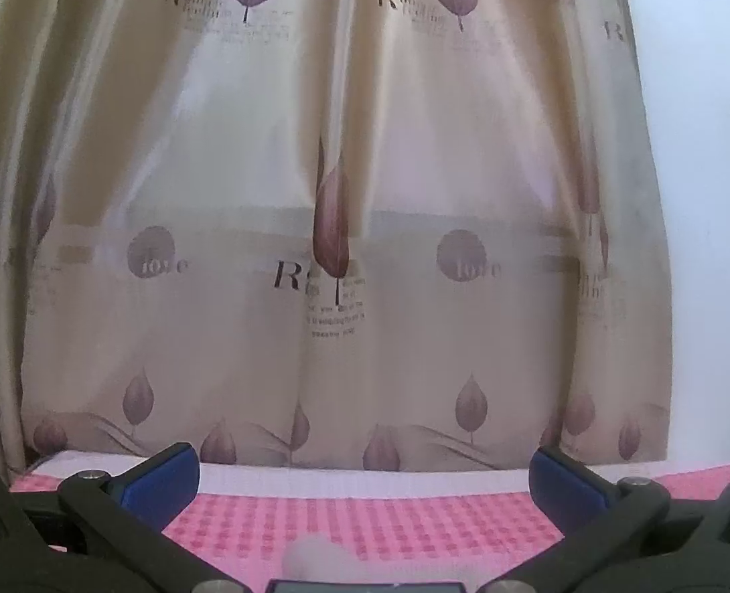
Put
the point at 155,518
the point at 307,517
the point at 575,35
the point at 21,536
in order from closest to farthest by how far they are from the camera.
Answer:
the point at 21,536 → the point at 155,518 → the point at 307,517 → the point at 575,35

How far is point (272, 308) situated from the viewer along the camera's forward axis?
2.347 feet

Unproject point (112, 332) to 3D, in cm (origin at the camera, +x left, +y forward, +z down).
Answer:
(37.9, 68.6, 5.0)

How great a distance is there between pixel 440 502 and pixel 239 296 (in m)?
0.407

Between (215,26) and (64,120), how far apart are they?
28.4cm

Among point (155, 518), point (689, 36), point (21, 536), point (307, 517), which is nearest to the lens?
point (21, 536)

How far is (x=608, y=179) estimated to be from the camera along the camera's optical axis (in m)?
0.724

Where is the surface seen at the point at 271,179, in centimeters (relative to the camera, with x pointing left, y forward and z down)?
(13.5, 70.5, -17.0)

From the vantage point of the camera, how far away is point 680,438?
2.616 ft

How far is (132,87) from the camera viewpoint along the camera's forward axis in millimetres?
651

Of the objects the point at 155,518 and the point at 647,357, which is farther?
the point at 647,357

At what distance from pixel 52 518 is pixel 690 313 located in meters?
0.974

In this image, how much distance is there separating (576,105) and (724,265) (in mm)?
453

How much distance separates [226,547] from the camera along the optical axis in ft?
1.569

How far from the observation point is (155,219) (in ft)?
2.276

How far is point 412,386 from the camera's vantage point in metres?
0.745

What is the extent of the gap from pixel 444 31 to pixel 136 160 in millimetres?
516

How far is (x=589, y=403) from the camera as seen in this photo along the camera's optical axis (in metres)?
0.727

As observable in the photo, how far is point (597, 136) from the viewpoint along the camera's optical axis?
0.695 meters

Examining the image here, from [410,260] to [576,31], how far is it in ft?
1.534

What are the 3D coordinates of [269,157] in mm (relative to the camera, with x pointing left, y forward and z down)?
(139, 706, -204)

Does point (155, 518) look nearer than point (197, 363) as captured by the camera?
Yes

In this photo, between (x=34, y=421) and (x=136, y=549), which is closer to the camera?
(x=136, y=549)
